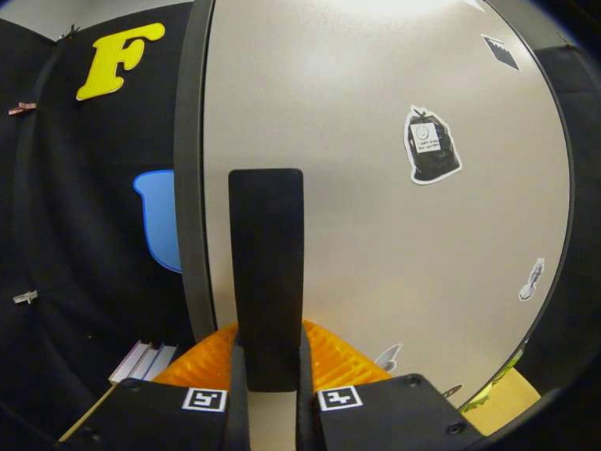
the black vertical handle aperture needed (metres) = 0.028
